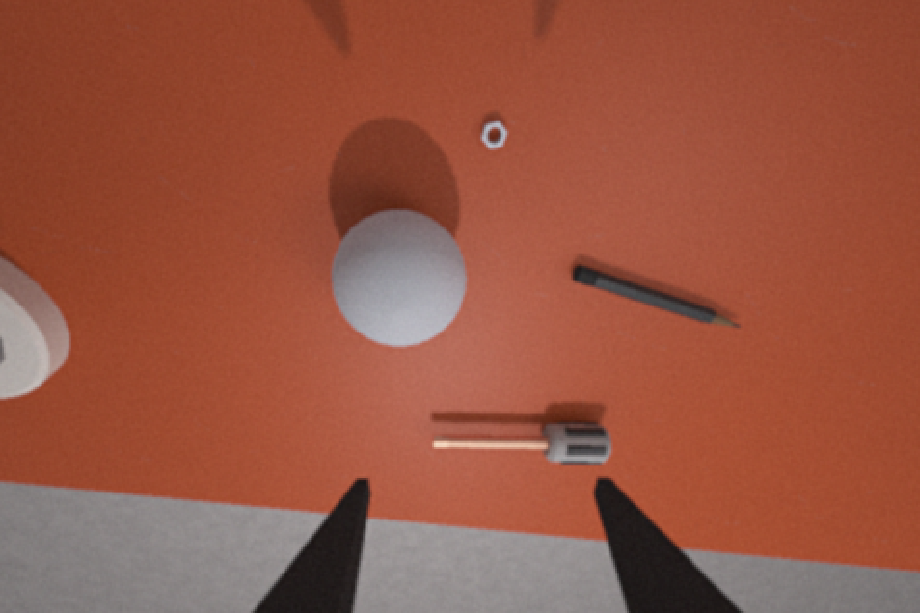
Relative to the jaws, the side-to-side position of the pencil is 9.9 centimetres to the right.
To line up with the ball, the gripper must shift left.
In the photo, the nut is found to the right of the gripper.
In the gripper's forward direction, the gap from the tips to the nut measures 13.0 centimetres.
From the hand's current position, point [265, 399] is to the left.
